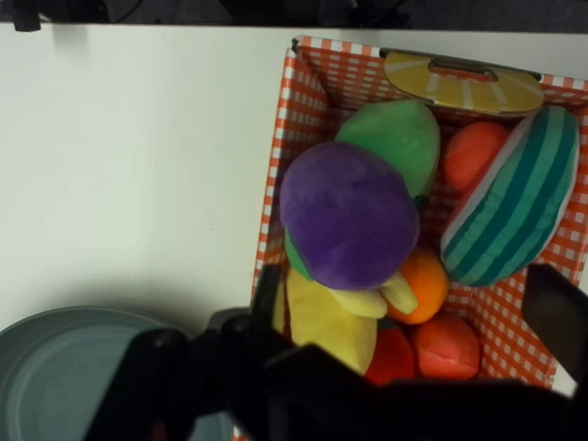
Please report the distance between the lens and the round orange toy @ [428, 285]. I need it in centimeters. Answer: 30.1 centimeters
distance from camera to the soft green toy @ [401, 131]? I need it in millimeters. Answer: 264 millimeters
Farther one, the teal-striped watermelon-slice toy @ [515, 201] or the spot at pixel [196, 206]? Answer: the spot at pixel [196, 206]
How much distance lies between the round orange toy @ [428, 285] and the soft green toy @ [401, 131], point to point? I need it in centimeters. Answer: 10.7 centimeters
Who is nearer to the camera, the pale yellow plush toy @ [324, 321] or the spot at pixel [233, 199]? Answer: the pale yellow plush toy @ [324, 321]
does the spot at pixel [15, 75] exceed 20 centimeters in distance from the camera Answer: yes
